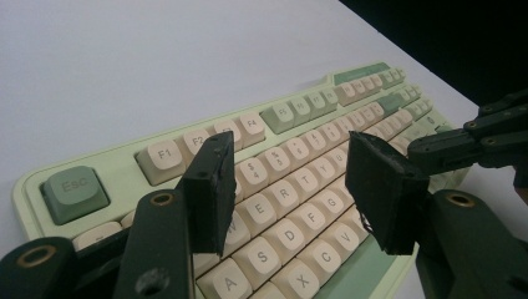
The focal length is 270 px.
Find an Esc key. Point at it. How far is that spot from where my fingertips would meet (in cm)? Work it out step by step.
Where the fingertips would meet: at (288, 154), depth: about 11.2 cm
Esc key: at (74, 189), depth: about 10.3 cm
Forward = object depth - fingertip depth = 10.3 - 11.2 = -0.9 cm
Right of the fingertips: about -8.3 cm
Down from the fingertips: about 1.4 cm
Straight-line distance = sqrt(forward^2 + right^2 + down^2) = sqrt((-0.9)^2 + (-8.3)^2 + 1.4^2) = 8.5 cm
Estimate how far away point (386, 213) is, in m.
0.081
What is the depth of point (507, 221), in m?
0.272
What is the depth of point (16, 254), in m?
0.055
